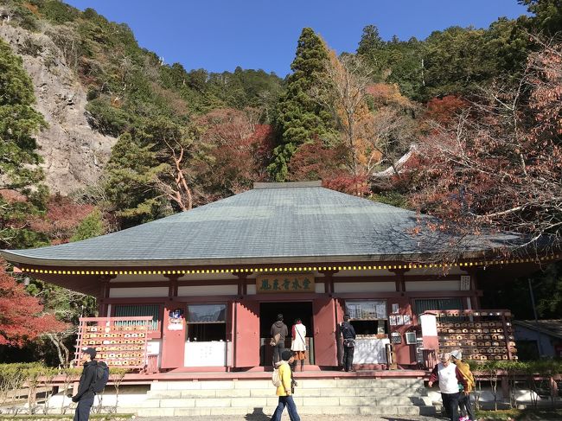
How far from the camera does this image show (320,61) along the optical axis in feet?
107

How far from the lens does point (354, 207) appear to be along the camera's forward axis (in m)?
14.4

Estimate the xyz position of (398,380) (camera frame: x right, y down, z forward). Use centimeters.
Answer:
(264, 383, 910)

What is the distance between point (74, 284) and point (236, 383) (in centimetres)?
656

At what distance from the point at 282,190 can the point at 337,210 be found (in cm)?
354

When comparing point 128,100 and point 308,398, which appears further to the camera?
point 128,100

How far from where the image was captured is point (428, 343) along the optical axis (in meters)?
9.44

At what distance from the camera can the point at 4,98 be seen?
17.5 meters

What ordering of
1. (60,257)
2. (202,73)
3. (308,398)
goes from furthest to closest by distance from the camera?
(202,73) > (60,257) > (308,398)

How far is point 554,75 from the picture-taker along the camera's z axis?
8312 mm

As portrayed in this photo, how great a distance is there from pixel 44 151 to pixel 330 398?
33.6 m

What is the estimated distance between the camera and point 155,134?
29.5 meters

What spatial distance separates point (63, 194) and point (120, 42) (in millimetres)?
31730

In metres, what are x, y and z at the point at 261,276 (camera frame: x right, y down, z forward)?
(-0.54, 1.81, 11.15)

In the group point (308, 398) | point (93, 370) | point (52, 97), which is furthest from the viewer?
point (52, 97)

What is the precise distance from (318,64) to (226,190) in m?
12.6

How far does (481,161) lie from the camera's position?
1034 centimetres

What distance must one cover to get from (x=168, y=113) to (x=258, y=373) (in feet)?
127

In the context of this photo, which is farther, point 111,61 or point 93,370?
point 111,61

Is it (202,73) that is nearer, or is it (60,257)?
(60,257)

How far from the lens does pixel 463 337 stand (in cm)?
949

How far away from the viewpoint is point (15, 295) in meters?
13.6

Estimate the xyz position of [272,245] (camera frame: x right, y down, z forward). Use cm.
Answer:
(-22, 95, 1085)
